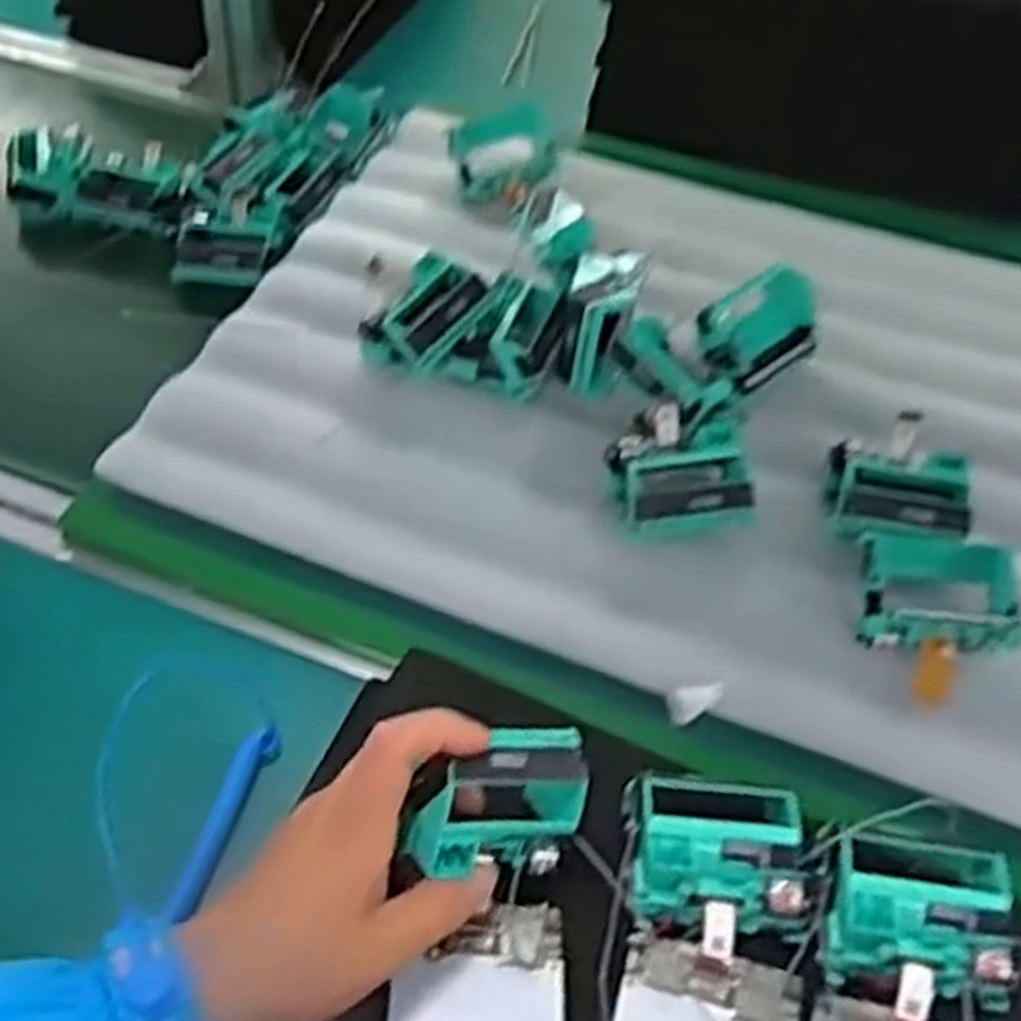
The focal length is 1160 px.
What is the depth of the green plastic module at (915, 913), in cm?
45.8
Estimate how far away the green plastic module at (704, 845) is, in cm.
47.4
